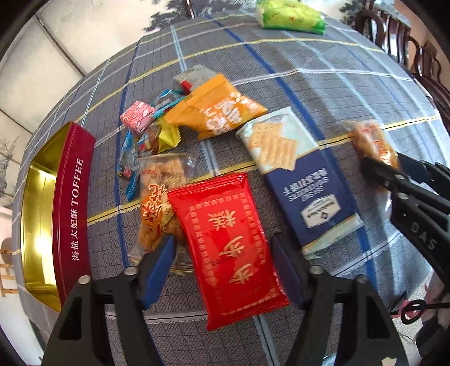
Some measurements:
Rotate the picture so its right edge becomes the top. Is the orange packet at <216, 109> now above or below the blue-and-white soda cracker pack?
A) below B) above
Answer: A
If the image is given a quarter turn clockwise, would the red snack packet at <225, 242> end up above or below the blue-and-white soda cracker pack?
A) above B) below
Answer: A
